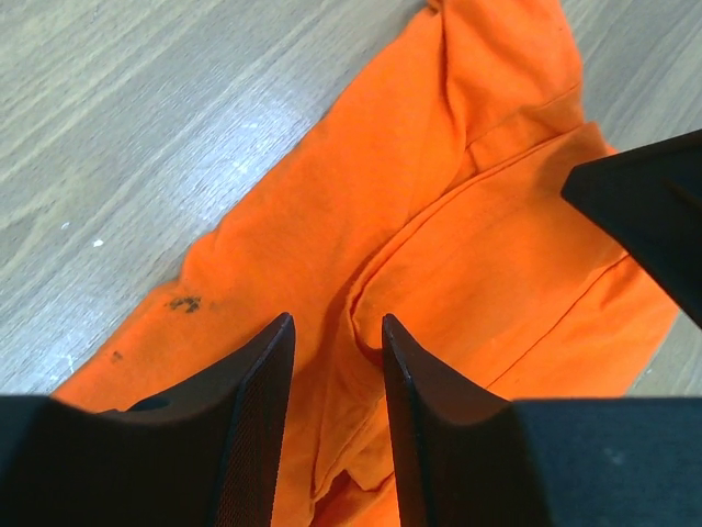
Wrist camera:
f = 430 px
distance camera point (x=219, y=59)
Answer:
It's 160 millimetres away.
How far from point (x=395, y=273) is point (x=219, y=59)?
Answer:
Around 104 millimetres.
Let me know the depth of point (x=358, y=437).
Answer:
Point (x=358, y=437) sits about 161 millimetres away.
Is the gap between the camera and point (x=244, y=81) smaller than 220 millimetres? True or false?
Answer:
true
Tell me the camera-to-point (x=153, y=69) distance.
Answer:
It's 152 millimetres away.
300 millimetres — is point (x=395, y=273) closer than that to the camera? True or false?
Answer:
true
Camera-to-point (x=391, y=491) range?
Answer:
174 millimetres.
